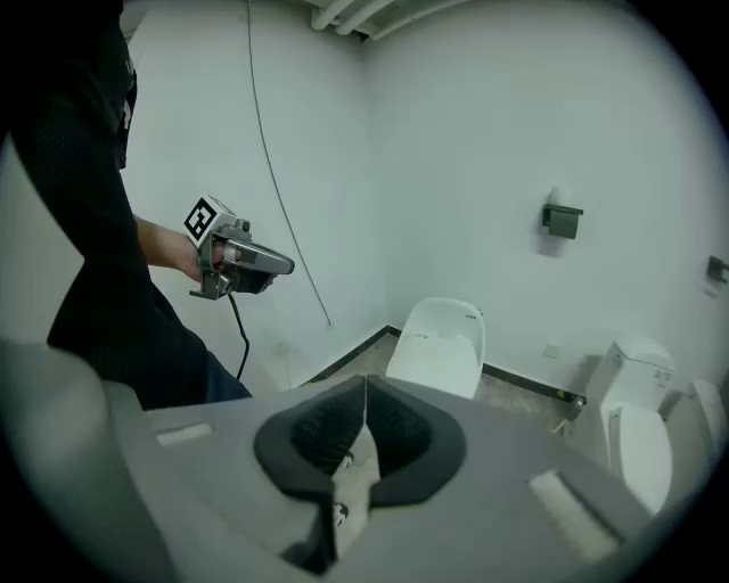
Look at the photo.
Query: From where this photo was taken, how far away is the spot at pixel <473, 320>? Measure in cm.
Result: about 76.6cm
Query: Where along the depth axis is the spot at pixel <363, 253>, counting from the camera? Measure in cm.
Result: about 128.8cm
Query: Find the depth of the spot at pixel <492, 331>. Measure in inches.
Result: about 37.4in
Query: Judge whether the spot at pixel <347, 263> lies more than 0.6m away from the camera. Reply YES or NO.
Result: YES
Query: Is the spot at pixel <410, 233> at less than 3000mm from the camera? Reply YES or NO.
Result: YES
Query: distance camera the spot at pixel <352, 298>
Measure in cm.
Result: about 128.3cm
